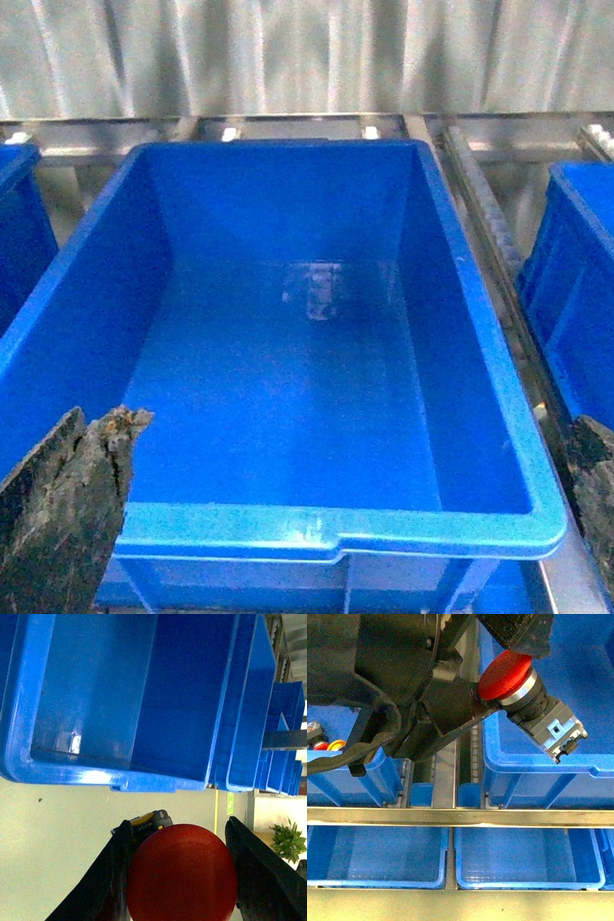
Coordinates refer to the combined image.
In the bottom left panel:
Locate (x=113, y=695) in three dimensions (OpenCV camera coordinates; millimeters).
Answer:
(-71, -128, 456)

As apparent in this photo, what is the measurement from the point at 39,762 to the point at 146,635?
1.409ft

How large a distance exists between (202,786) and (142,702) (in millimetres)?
213

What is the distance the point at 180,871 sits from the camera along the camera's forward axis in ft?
0.252

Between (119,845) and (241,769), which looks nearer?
(119,845)

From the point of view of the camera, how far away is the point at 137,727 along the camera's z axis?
0.525 m

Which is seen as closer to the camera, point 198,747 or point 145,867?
point 145,867

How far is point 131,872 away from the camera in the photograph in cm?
8.1

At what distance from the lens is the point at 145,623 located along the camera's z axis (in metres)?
0.504

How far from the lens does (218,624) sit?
461mm

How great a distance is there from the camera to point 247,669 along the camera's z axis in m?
0.564

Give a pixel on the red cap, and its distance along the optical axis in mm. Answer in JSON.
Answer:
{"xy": [182, 873], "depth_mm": 77}

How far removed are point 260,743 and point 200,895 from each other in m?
0.810

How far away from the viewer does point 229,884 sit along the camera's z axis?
3.11 inches

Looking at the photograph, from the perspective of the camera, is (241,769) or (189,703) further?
(241,769)

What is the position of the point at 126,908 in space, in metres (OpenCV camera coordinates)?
(-0.008, 0.044, 0.078)

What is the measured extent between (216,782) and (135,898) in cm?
52.7

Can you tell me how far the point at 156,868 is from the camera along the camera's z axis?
3.01 inches
